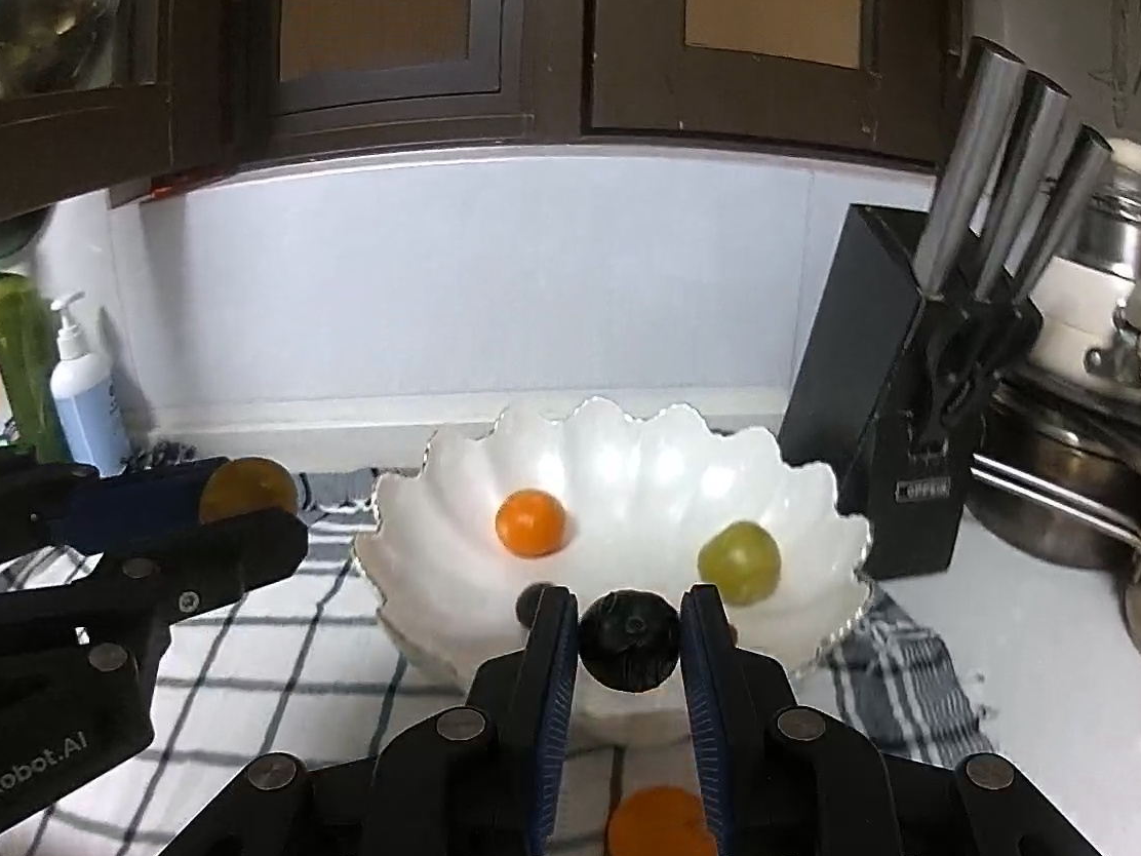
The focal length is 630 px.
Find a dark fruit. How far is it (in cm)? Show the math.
Pixel: (627, 632)
Edge pixels: (629, 590), (629, 692)
Span in the image = 692 - 590 = 102 px
Physical span ~ 2.1 cm
Depth = focal length * physical span / span in the image = 630 * 2.1 / 102 = 13.0 cm
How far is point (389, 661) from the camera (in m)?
0.319
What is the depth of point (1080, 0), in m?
0.358
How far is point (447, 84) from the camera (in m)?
0.511
